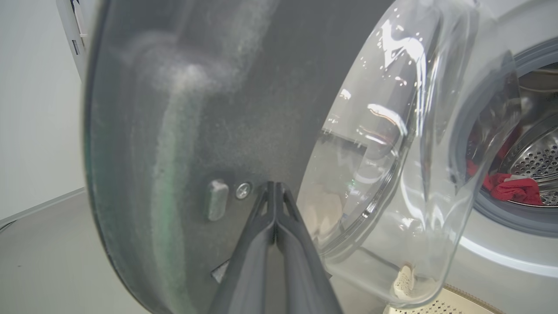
Operator: Figure out whether the spot at pixel (474, 268) or the spot at pixel (58, 264) is nearer the camera.
Robot: The spot at pixel (474, 268)
Operator: Can you tell me which is farther away, the spot at pixel (66, 253) or the spot at pixel (490, 247)?
Robot: The spot at pixel (66, 253)
Operator: what depth is the spot at pixel (501, 243) at
Robot: ~14.9 inches
Operator: How far apart, point to point, are the spot at pixel (484, 298) and the spot at pixel (501, 243)?
Robot: ~5.4 inches
Operator: In this image, is the spot at pixel (54, 257) over 40 inches away from the camera?
Robot: No
